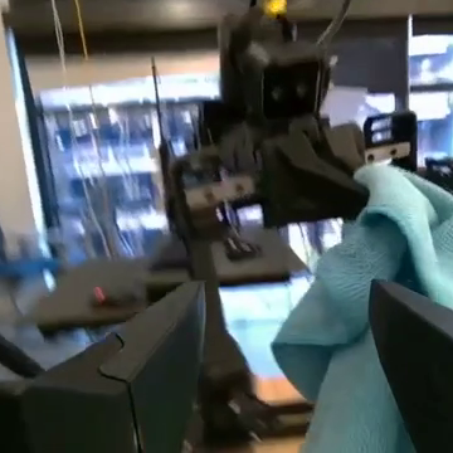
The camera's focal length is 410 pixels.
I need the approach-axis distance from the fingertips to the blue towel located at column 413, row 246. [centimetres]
6.2 cm
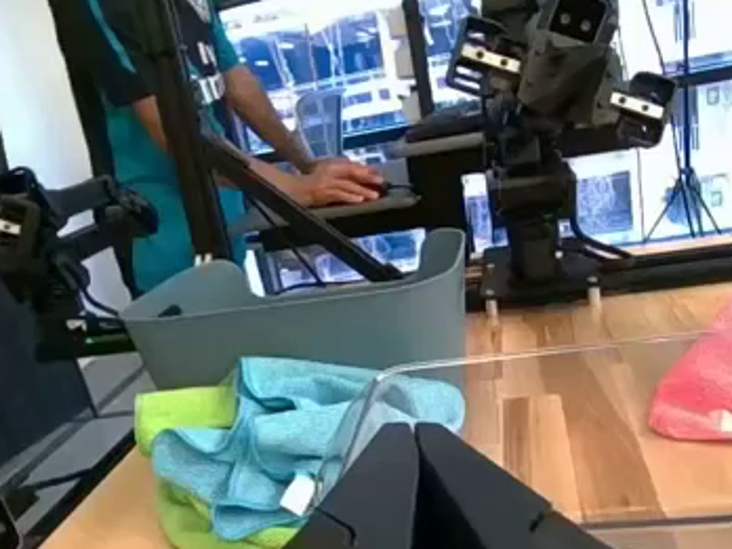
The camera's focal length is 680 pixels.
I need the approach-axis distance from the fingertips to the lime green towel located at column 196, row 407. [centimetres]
34.9 cm
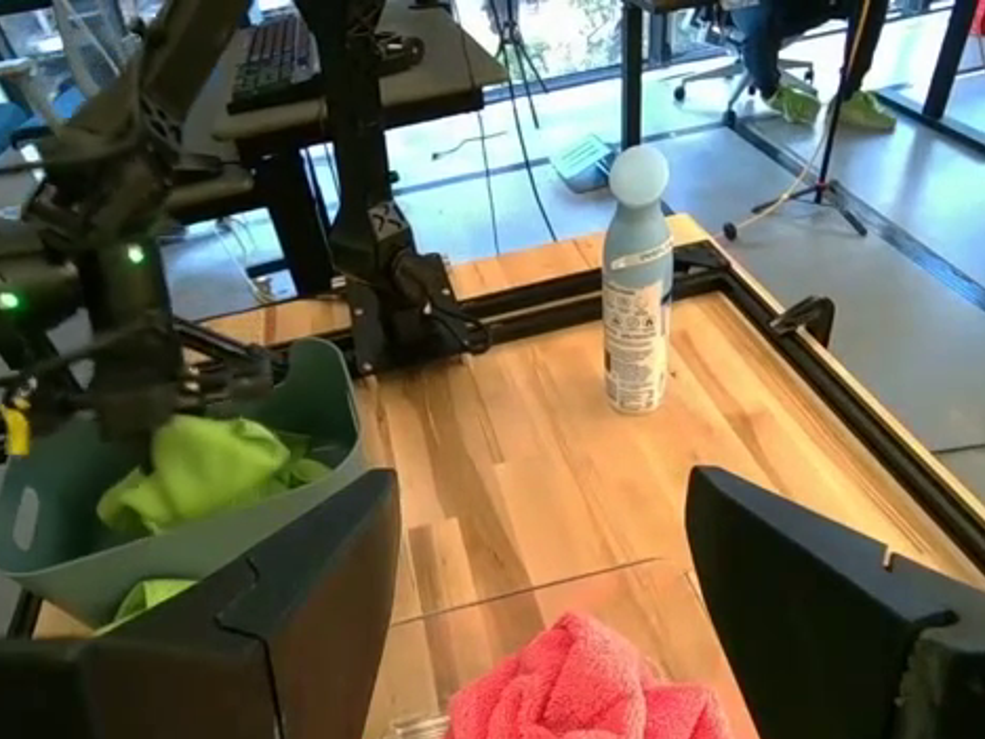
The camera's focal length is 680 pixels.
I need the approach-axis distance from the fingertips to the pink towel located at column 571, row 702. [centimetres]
19.8 cm
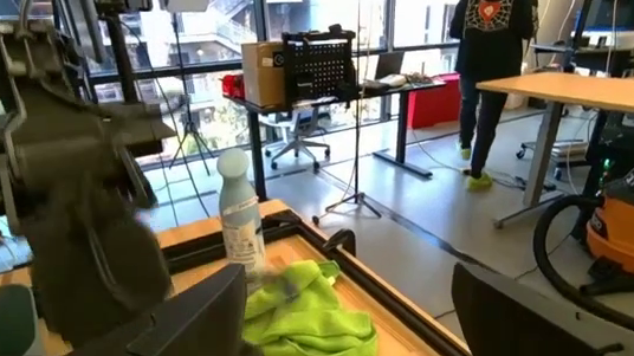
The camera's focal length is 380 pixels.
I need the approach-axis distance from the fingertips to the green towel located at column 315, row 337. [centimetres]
32.4 cm
